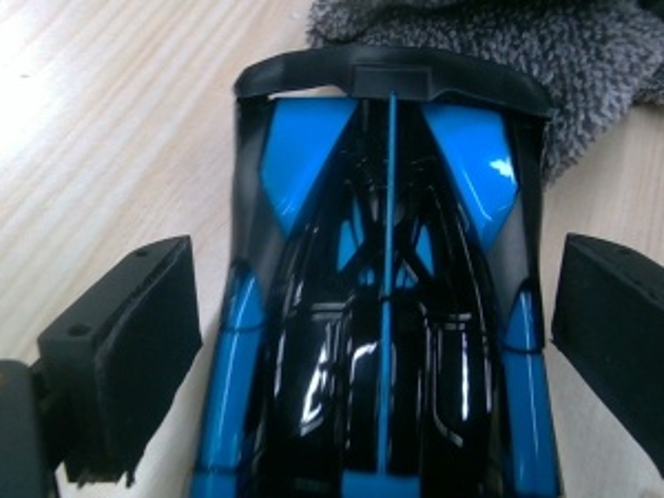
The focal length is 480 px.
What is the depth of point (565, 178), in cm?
13.4
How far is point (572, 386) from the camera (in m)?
0.11
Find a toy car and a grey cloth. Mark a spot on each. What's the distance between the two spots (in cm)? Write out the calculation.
Toy car: pixel (377, 399), depth ≈ 7.8 cm
Grey cloth: pixel (552, 21), depth ≈ 11.5 cm
Gap across the image ≈ 9.0 cm
Depth gap = 11.5 - 7.8 = 3.7 cm
Distance = √(gap across the image² + depth gap²) = √(9.0² + 3.7²) = 9.7 cm
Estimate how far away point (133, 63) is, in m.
0.15
